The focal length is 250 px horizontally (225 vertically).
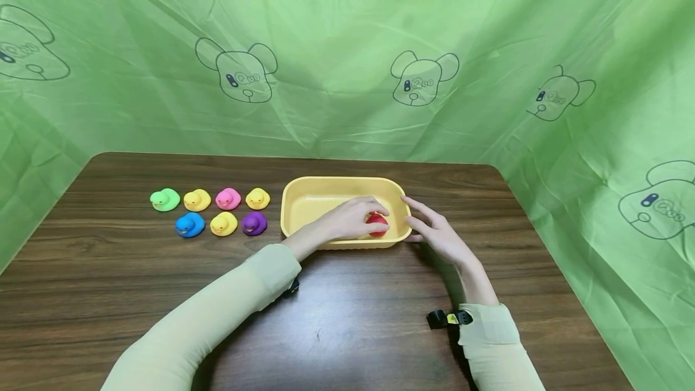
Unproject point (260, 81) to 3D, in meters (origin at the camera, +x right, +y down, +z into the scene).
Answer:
(-0.155, -0.219, 0.440)

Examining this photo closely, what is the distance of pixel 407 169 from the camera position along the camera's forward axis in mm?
668

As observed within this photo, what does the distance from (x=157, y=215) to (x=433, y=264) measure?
549mm

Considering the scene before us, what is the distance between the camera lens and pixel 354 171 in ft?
2.064

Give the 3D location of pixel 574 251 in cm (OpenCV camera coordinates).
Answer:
(44.9, 12.5, 50.4)

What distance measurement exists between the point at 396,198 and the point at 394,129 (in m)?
0.170

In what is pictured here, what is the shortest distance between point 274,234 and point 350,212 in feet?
0.573

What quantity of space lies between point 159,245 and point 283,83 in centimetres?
39.0

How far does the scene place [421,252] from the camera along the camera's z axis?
0.513 meters

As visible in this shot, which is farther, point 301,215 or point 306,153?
point 306,153

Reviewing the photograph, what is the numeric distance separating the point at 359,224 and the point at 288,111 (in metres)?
0.284

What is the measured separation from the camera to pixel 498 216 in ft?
1.945

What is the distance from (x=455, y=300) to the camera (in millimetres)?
458

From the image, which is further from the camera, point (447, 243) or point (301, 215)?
point (301, 215)

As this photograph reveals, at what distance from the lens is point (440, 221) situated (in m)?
0.451

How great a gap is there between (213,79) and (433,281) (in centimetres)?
56.3

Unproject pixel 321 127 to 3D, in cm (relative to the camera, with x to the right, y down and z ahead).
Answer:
(-5.8, -15.7, 53.1)

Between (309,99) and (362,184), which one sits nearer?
(309,99)

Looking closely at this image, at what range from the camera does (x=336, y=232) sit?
0.410m

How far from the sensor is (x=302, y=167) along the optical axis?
623mm

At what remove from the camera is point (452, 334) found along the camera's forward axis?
42.6cm
